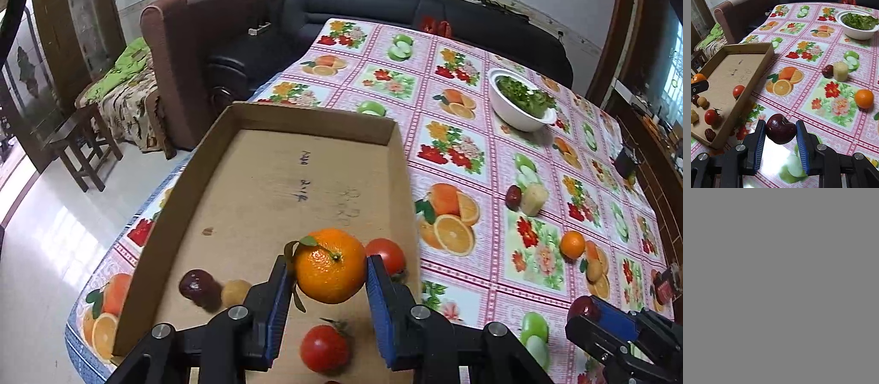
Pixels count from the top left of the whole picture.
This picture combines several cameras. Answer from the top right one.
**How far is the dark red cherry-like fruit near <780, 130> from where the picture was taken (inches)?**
4.3 in.

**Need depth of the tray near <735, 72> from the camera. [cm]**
33.6 cm.

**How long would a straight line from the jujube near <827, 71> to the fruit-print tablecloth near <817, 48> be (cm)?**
11.2 cm.

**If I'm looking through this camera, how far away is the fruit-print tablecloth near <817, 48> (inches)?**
13.1 in.

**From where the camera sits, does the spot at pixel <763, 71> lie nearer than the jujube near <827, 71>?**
No.

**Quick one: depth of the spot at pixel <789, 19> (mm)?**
487 mm.

